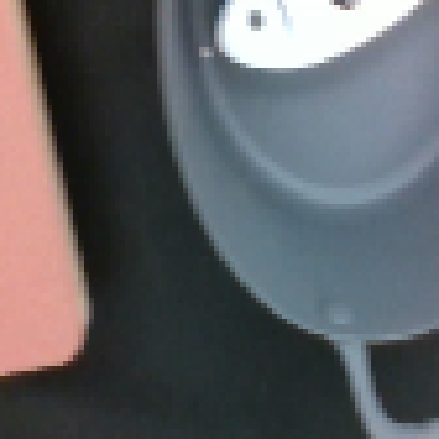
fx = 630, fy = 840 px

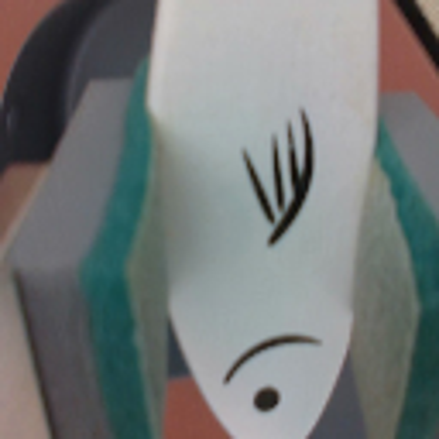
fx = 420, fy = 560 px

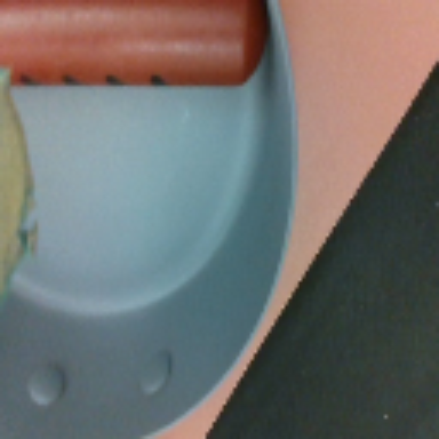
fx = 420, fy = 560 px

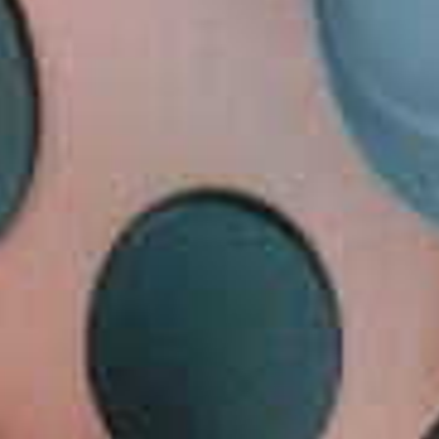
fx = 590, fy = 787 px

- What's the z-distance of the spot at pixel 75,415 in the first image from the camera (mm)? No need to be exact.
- 265 millimeters
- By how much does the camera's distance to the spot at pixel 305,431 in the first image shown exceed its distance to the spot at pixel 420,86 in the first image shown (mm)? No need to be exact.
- 42 millimeters
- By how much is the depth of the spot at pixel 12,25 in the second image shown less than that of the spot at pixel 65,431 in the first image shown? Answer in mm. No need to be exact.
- 39 millimeters
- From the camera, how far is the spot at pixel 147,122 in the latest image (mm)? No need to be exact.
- 227 millimeters
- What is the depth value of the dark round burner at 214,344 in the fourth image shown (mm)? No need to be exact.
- 248 millimeters
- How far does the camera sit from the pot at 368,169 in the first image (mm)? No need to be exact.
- 224 millimeters
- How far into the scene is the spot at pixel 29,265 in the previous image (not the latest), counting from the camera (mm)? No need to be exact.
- 160 millimeters
